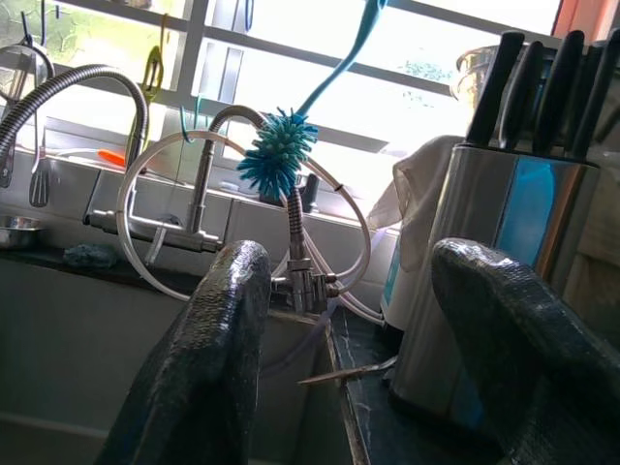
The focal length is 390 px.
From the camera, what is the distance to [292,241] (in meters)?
0.394

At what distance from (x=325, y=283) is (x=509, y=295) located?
0.342 meters

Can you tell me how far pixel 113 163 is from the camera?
59.4 centimetres

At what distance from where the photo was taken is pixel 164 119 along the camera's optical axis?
57.1cm

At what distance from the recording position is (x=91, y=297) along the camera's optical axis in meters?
0.511

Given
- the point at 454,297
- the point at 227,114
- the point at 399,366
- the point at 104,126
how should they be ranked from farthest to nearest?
the point at 104,126 → the point at 227,114 → the point at 399,366 → the point at 454,297

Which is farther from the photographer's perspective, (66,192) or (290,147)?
(66,192)

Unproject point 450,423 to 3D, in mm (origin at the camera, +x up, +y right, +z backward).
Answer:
(-163, 116, -312)

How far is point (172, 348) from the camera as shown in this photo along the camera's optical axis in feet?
0.195

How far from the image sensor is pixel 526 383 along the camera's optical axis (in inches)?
2.51

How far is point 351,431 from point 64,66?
605 millimetres

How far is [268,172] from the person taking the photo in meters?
0.378

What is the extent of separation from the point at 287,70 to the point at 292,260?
34.8cm

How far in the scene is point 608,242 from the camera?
1.408 feet

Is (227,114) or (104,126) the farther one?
(104,126)

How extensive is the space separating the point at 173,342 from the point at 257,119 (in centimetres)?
42.6

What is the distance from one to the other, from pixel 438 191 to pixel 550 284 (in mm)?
157

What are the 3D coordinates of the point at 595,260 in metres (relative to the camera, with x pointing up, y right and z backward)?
(-0.041, 0.328, -0.437)

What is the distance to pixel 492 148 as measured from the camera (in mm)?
315

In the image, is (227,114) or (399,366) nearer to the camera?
(399,366)

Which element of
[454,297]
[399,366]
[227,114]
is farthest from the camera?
[227,114]

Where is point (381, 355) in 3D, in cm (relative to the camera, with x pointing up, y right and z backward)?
(-14.8, 8.2, -43.4)

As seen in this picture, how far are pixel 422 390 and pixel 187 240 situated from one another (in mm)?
346
